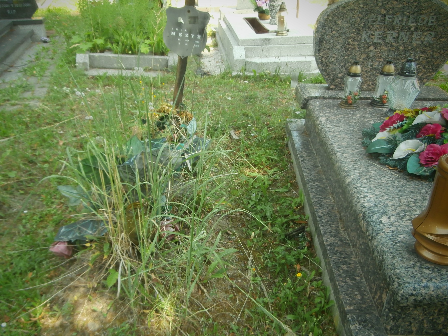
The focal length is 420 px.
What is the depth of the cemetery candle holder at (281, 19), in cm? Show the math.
Edges: (282, 1), (282, 36)
Actual span ~ 31.7 cm
Span in the image = 36 - 1 = 35 px
Depth = focal length * actual span / span in the image = 420 * 31.7 / 35 = 380.4 cm
